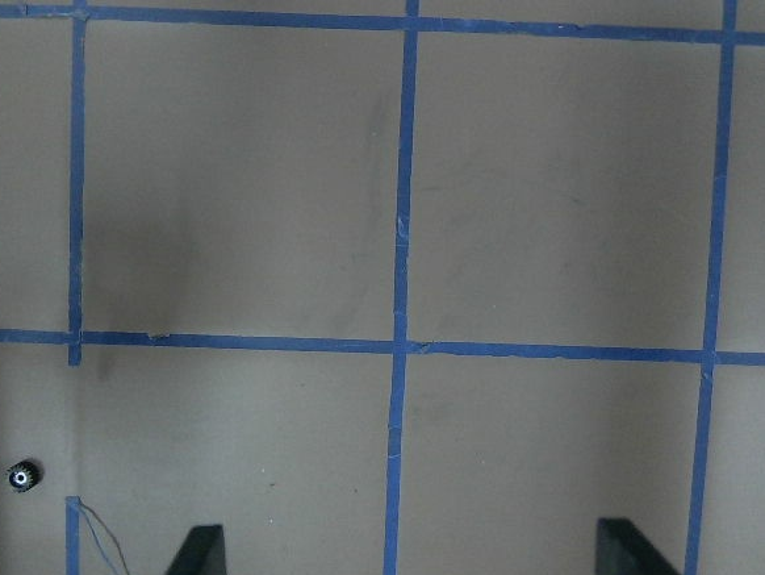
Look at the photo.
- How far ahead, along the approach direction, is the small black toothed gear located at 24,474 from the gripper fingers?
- Looking down the gripper's axis, the fingertips are behind the small black toothed gear located at 24,474 by 289 millimetres.
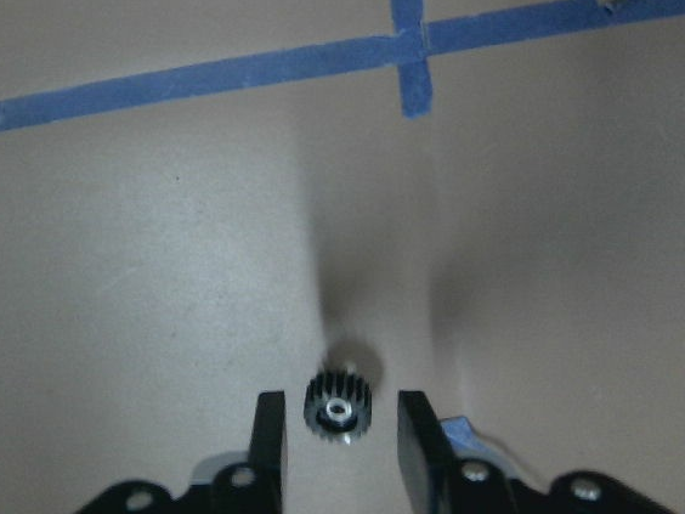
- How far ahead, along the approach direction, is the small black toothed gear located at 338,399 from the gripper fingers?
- Looking down the gripper's axis, the fingertips are behind the small black toothed gear located at 338,399 by 22 millimetres.
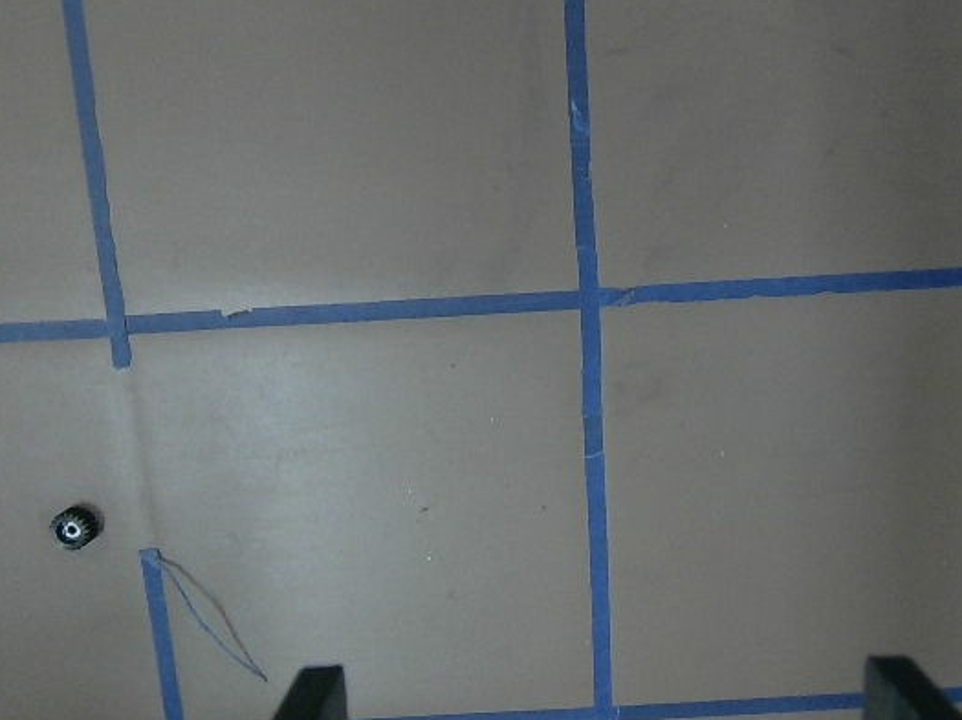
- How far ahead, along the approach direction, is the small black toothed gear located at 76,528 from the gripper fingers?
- Looking down the gripper's axis, the fingertips are behind the small black toothed gear located at 76,528 by 294 millimetres.
